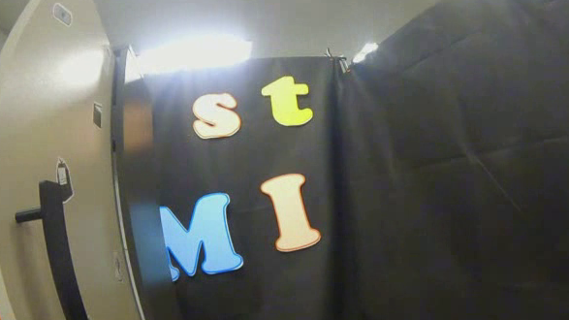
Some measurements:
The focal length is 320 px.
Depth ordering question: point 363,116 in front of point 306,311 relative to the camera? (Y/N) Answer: N
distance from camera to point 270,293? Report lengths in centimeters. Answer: 90.4 centimetres
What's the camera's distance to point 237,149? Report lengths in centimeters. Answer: 107.9 centimetres
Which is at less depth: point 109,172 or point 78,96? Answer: point 78,96
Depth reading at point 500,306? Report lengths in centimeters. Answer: 48.2 centimetres
